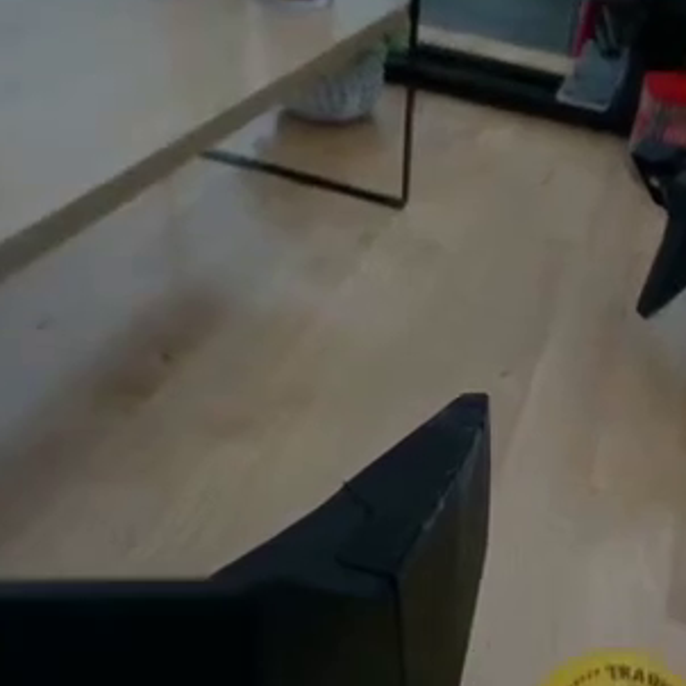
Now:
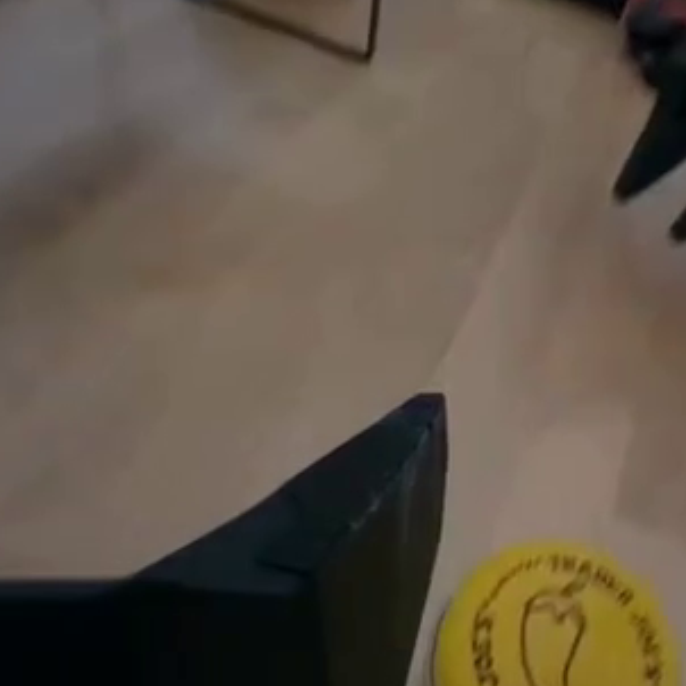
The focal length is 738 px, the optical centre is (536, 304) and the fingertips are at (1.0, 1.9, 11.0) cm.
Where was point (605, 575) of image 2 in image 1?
[656, 681]
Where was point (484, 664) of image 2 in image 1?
out of view
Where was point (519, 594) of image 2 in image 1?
out of view
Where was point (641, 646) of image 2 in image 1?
out of view
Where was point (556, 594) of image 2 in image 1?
out of view
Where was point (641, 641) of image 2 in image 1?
out of view
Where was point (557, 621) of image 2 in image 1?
out of view
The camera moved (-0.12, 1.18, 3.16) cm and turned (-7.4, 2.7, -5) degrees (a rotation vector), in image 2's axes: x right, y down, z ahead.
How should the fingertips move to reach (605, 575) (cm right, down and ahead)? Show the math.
Same point in image 1: (656, 681)
Lens distortion: small
Corrected for the turn = (656, 681) rotated by (7.4, -2.7, 5) degrees = (588, 573)
Shift in x = 588 − 605 = -17 px
Pixels from centre = 588 − 536 = 52 px
Depth = (focal length × move right − pixels from centre × move ahead) / shift = (738 × (-0.12) − 52 × 3.16) / (-17) = (-88.56 − 164.32) / (-17) = -252.88 / (-17) = 14.9 cm
Right of the camera = (x − centre x) × depth / focal length = (605 − 536) × 14.9 / 738 = 1.4 cm
Down from the camera = (y − centre y) × depth / focal length = (575 − 304) × 14.9 / 738 = 5.5 cm
From the fingertips = (right, down, depth) − fingertips = (1.4, 5.5, 14.9) − (1.0, 1.9, 11.0) = (0.4, 3.6, 3.9) cm
Would closing now pinch that exact spot? no
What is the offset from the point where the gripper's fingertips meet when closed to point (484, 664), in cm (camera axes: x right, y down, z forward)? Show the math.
Same point in image 1: out of view, so can't triangulate
Depth by eye ≈ 13.8 cm
Right of the camera = (x − centre x) × depth / focal length = (484 − 536) × 13.8 / 738 = -1.0 cm
Down from the camera = (y − centre y) × depth / focal length = (664 − 304) × 13.8 / 738 = 6.7 cm
From the fingertips = (right, down, depth) − fingertips = (-1.0, 6.7, 13.8) − (1.0, 1.9, 11.0) = (-2.0, 4.8, 2.8) cm
Would closing now pinch that exact spot? no
